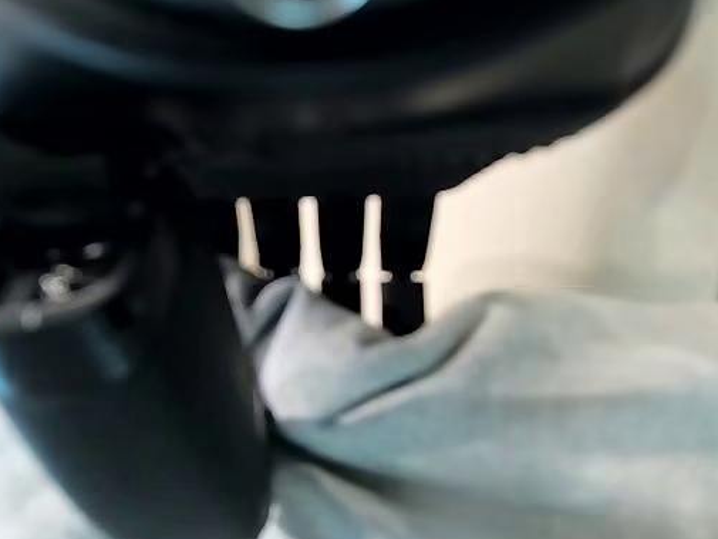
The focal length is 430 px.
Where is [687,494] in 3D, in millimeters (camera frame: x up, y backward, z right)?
(-63, -124, 92)

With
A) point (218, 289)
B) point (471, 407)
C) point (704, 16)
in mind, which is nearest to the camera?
point (218, 289)

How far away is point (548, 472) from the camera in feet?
0.40

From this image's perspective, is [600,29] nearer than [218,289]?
Yes

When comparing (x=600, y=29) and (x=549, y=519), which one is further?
(x=549, y=519)

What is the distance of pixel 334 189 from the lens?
0.234 ft

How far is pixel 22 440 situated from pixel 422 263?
0.342ft

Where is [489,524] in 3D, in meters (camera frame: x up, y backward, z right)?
(-0.071, -0.120, 0.036)

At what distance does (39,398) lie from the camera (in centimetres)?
6.1

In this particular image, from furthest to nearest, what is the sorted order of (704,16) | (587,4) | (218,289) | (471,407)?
(704,16) > (471,407) > (218,289) > (587,4)

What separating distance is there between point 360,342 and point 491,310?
0.134ft

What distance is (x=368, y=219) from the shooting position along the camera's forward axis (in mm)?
119

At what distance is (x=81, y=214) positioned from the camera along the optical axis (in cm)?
6.0

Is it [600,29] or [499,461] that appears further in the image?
[499,461]

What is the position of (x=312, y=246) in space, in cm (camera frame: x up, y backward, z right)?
(0.8, -14.1, -1.6)

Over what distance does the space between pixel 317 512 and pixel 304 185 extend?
0.300ft

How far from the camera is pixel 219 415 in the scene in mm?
80

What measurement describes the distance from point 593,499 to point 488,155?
0.361ft

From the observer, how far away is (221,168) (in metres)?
0.06

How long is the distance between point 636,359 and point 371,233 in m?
0.09

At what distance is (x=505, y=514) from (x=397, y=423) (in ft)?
0.14

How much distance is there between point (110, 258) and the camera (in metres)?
0.06

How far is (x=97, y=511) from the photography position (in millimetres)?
79
